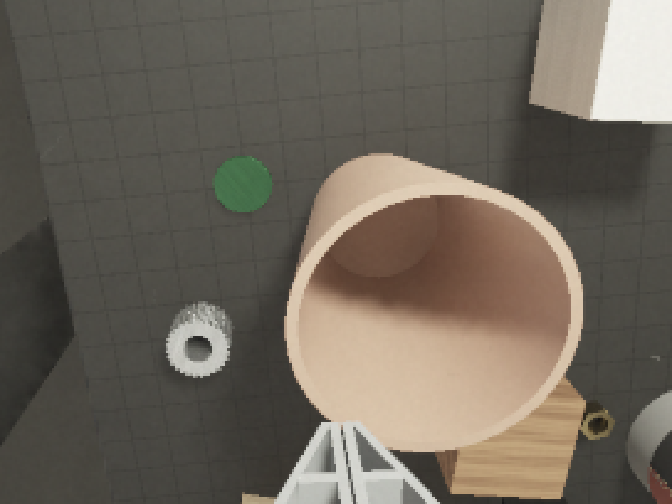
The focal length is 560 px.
how much to move the arm left or right and up or down so it lines up with the block at pixel column 658, row 48
Options: left 9.4 centimetres, down 7.5 centimetres | right 9.4 centimetres, down 7.5 centimetres | left 9.4 centimetres, up 7.5 centimetres | right 9.4 centimetres, up 7.5 centimetres
right 9.4 centimetres, up 7.5 centimetres
In the gripper's frame, where vertically is the coin at pixel column 243, row 184 compared with the gripper's line of pointing?
Options: up 2.4 centimetres | down 2.4 centimetres
up 2.4 centimetres
If the hand keeps moving straight where it points, how far until the fingertips are level with the cup at pixel column 428, row 305?
Options: 7.6 centimetres | 23.2 centimetres | 13.3 centimetres
7.6 centimetres
How far is the cube at pixel column 520, row 453 from the tool's pointing line, up or down, in the wrist camera image?
Options: down 6.1 centimetres | up 6.1 centimetres
down 6.1 centimetres
How far across, left or right, is the nut at pixel column 599, row 423 from the jaws?
Options: right 12.2 centimetres | left 12.2 centimetres
right 12.2 centimetres
How close are the fingertips to the gear at pixel column 201, row 352, distance-wise?
Options: 11.2 centimetres | 6.6 centimetres
11.2 centimetres
Tell me how far into the scene the nut at pixel column 599, row 423 sits, measured from the camera.
Options: 23.4 centimetres | 11.9 centimetres | 6.0 centimetres | 46.3 centimetres
23.4 centimetres
How far away is the spot at pixel column 327, row 371 from the hand's fingertips?
Options: 3.6 centimetres | 2.3 centimetres | 5.5 centimetres | 1.5 centimetres
3.6 centimetres
